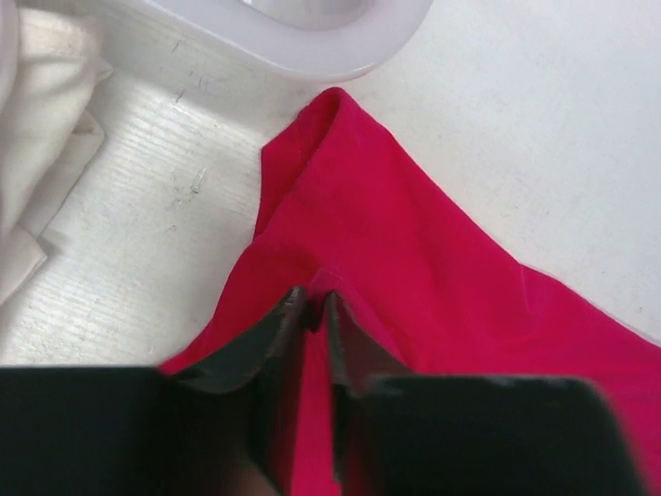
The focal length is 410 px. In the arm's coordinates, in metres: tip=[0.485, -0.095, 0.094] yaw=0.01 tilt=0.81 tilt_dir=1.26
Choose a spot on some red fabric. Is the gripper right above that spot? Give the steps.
Red fabric: at (434, 248)
Going straight down, the gripper lands at: (281, 271)
Offset right in the image ≈ 0.088 m
Offset up in the image ≈ 0.010 m
Image right, in the arm's axes = (cos(yaw), sin(yaw)) = (cos(0.01), sin(0.01)) = (1.000, 0.010)
Image up, in the arm's axes = (-sin(yaw), cos(yaw)) = (-0.010, 1.000)
Move = offset right * image right + offset up * image up = 0.088 * (1.000, 0.010) + 0.010 * (-0.010, 1.000) = (0.088, 0.011) m
Goal = tip + move = (0.485, -0.095) + (0.088, 0.011) = (0.573, -0.084) m
Distance to move = sqrt(0.088^2 + 0.011^2) = 0.089 m
Lined up (within 0.02 m)? 0.089 >= 0.02, so no
